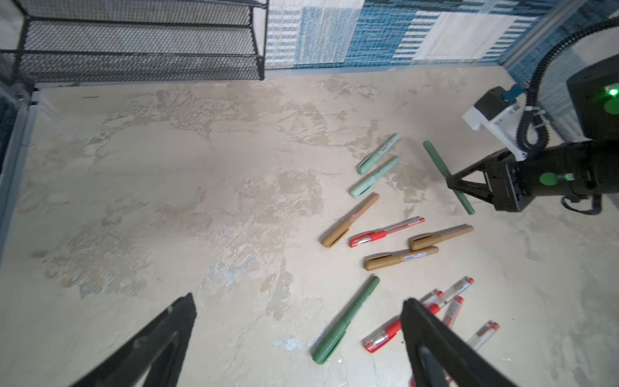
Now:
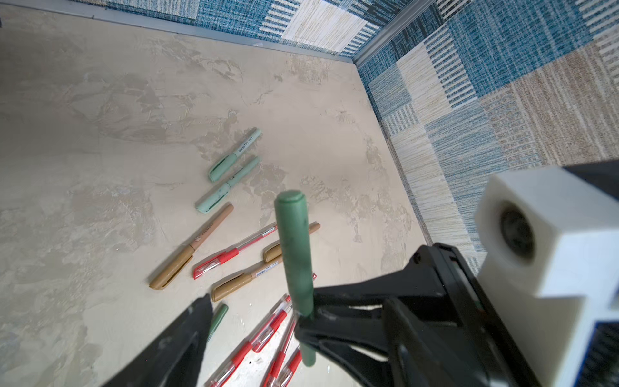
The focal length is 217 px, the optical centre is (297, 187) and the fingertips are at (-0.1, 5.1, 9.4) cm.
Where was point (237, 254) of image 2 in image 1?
[385, 236]
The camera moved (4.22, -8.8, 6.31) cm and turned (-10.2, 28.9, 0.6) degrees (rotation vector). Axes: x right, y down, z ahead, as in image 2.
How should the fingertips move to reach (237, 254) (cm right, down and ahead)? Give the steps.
In image 1: (385, 236)
Lens distortion: small
With the camera's turn undone = (385, 236) rotated by (10.2, -28.9, -0.6) degrees = (270, 194)
Parallax in y = 194 − 254 = -60 px
Pixels from centre = 194 − 187 = 7 px
Depth = (focal length × move down − pixels from centre × move ahead) ÷ parallax = (217 × (-8.8) − 7 × 6.31) ÷ (-60) = (-1909.6 − 44.17) ÷ (-60) = -1953.77 ÷ (-60) = 32.6 cm
Right of the camera ≈ -9.0 cm
Down from the camera ≈ 9.5 cm
Offset = (right, down, depth) − fingertips = (-9.0, 9.5, 32.6) − (-0.1, 5.1, 9.4) = (-8.9, 4.4, 23.2) cm
Between the fingers? no
